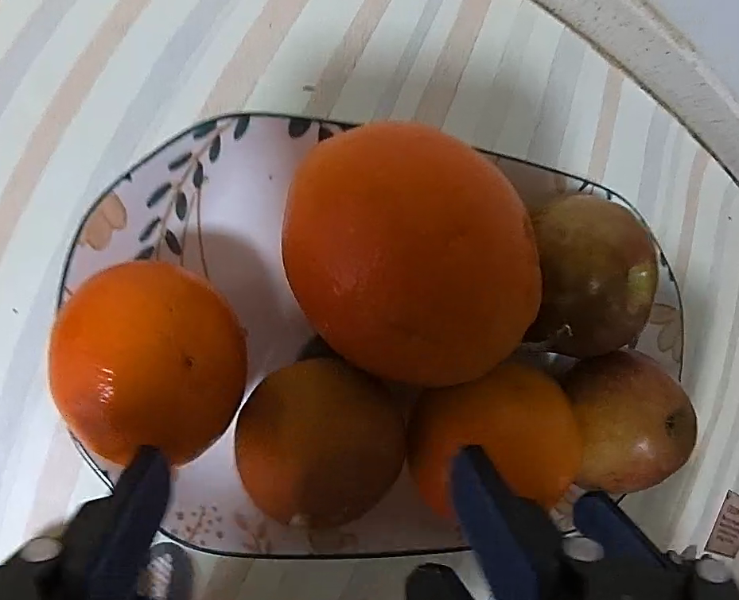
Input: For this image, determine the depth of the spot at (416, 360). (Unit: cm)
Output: 13 cm
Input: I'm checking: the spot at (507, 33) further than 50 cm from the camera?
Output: no
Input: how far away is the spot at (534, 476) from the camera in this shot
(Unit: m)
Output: 0.15 m
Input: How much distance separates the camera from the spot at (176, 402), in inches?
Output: 5 in
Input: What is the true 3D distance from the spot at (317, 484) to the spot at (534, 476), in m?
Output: 0.07 m
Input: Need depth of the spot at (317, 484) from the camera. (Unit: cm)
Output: 13 cm
